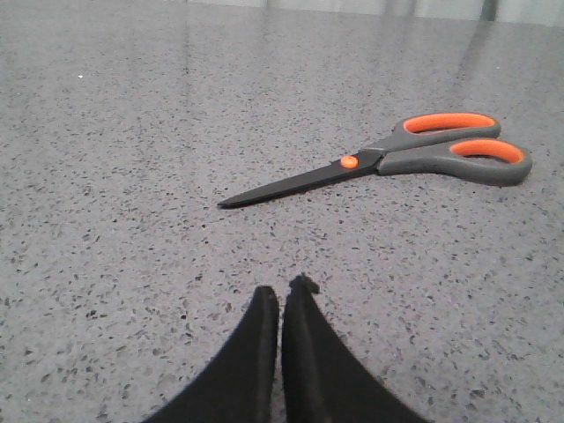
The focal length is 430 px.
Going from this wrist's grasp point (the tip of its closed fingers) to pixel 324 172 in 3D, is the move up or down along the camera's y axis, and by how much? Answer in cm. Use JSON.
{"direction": "up", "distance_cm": 4.5}

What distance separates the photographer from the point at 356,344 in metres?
0.159

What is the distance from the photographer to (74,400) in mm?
136

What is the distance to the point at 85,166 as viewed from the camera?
24.3 centimetres

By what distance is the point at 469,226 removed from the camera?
0.729 feet

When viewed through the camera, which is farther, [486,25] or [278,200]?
[486,25]

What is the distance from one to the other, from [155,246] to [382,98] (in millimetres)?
234

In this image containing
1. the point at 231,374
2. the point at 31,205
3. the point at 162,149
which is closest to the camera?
the point at 231,374

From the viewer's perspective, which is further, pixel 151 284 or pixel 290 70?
pixel 290 70

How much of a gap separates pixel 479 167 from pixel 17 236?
0.241m

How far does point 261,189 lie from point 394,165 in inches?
3.23

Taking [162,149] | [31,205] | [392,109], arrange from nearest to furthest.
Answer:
[31,205] → [162,149] → [392,109]

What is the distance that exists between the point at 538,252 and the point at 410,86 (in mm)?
211

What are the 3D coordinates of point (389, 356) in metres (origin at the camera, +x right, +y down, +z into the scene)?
(0.038, 0.058, 0.156)

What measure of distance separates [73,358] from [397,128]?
9.00 inches

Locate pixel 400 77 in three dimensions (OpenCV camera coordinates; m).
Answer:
(0.107, -0.105, 0.396)

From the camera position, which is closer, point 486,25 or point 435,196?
point 435,196

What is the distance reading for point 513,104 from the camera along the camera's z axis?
36.3cm

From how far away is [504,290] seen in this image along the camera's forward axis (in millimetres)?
186

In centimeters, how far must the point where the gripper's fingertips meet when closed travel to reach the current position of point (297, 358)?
3.1

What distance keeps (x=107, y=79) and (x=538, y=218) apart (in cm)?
31.4

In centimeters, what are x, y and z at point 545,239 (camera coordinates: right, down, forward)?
(13.0, 2.2, 21.7)

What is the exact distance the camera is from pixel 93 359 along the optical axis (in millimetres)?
148

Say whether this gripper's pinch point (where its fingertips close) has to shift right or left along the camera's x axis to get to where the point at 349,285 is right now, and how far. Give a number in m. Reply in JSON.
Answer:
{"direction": "right", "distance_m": 0.028}

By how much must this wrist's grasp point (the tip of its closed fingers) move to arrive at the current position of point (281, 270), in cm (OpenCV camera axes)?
(0.0, 0.0, 7.1)

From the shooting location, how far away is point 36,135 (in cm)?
26.7

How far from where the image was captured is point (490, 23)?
588 mm
